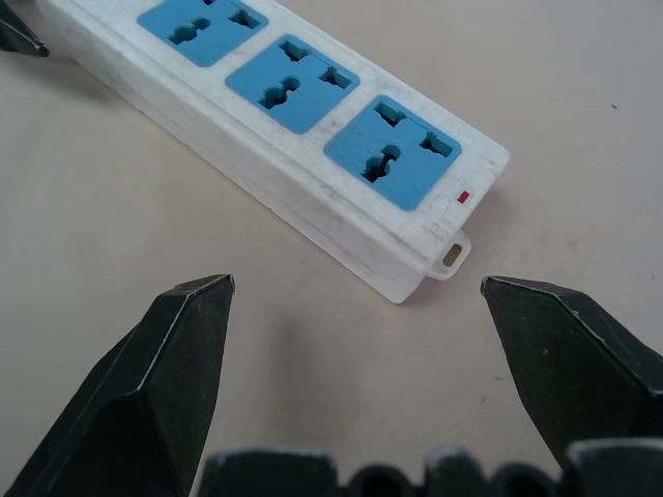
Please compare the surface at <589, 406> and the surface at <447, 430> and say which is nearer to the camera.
surface at <589, 406>

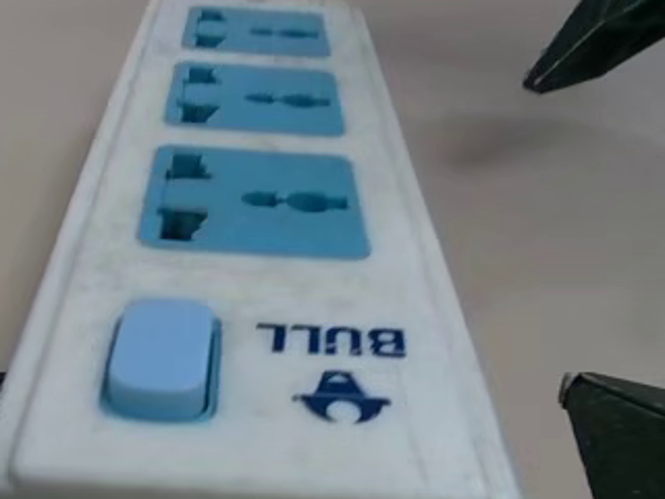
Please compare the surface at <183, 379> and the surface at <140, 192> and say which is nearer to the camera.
surface at <183, 379>

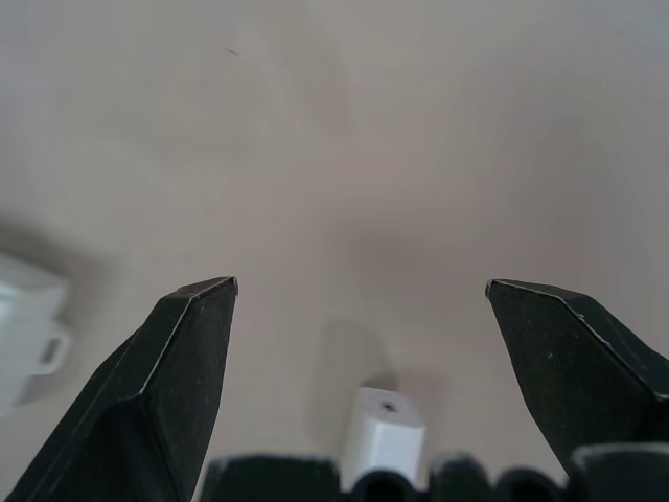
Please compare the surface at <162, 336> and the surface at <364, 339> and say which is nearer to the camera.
surface at <162, 336>

